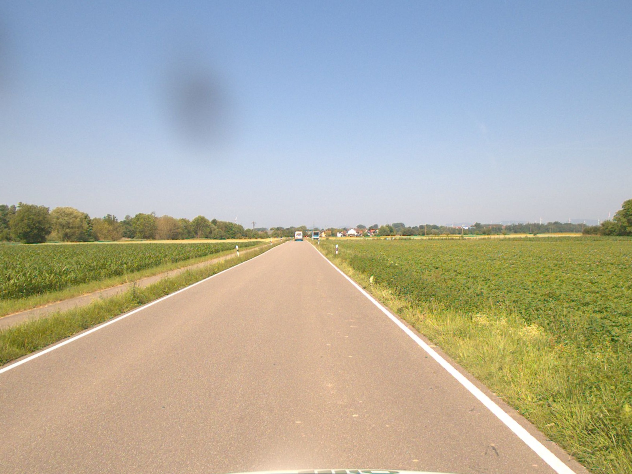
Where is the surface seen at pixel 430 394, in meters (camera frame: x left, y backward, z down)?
(-1.12, -6.27, 1.47)

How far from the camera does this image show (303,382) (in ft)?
22.4

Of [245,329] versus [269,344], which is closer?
[269,344]

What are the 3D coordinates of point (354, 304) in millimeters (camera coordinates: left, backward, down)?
(-890, -14683, 1475)

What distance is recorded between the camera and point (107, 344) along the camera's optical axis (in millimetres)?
9835

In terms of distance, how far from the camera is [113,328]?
11659mm

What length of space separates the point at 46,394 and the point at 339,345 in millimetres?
3972

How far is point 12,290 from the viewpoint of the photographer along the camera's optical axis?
66.3 feet

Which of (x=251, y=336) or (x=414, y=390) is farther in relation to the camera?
(x=251, y=336)

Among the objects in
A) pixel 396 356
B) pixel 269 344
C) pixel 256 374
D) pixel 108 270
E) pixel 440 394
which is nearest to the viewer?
pixel 440 394

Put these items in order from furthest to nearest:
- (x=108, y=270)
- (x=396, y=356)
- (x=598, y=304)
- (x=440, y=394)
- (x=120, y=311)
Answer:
1. (x=108, y=270)
2. (x=120, y=311)
3. (x=598, y=304)
4. (x=396, y=356)
5. (x=440, y=394)

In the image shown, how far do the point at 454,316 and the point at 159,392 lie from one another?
5.51 meters

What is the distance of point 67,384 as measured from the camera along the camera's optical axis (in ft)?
23.0

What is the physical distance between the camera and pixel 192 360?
8.10 meters

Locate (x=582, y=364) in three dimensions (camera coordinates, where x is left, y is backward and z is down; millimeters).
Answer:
(-2533, -6090, 1162)

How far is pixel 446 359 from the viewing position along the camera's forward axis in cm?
801

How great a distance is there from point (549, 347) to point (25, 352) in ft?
23.8

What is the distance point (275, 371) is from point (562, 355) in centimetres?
318

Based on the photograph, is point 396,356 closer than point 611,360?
No

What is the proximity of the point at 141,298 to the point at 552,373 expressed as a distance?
12035 mm

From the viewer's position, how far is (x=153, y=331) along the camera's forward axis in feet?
35.9

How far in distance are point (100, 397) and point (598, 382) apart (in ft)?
15.5

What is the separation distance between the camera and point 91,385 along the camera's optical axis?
6.91 m
